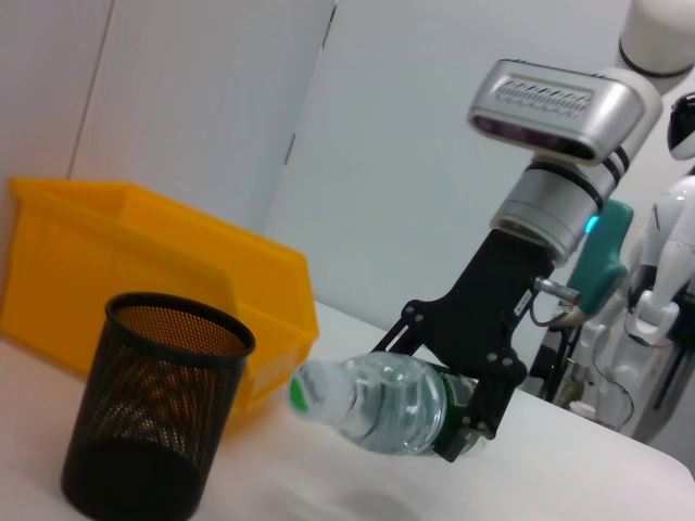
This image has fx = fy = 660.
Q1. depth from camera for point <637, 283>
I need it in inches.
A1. 80.9

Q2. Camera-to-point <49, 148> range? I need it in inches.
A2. 19.7

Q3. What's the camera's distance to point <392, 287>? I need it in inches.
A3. 35.0

